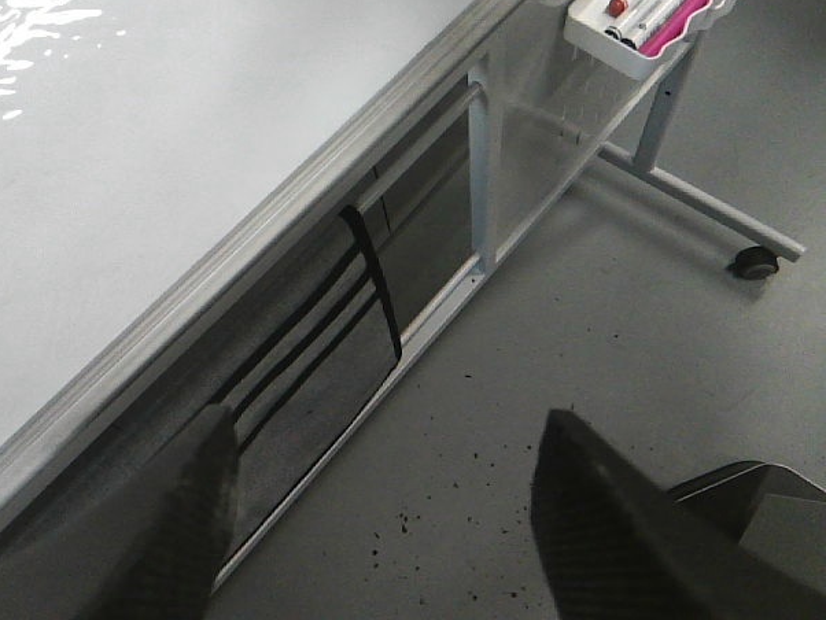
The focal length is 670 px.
* **sideways alignment to the board at [126, 140]:** Left 4.2 in
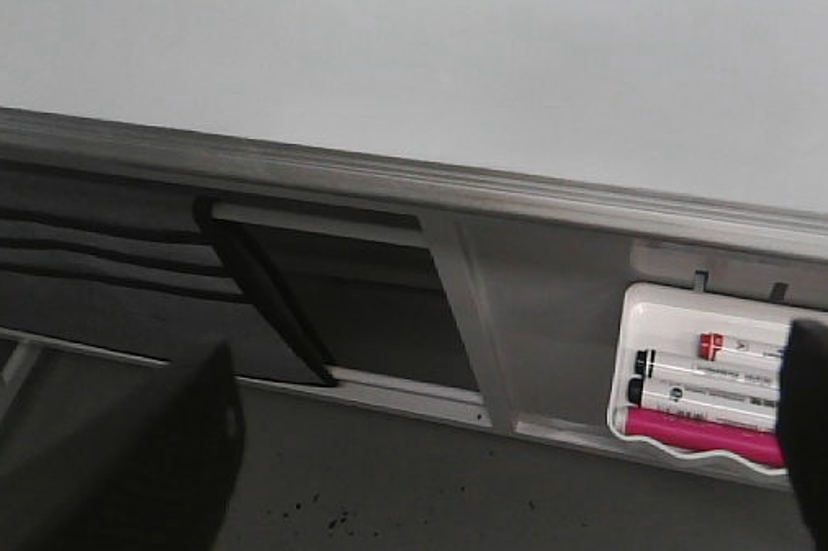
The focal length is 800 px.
* **sideways alignment to the small white tray at [801, 389]:** Right 1.5 in
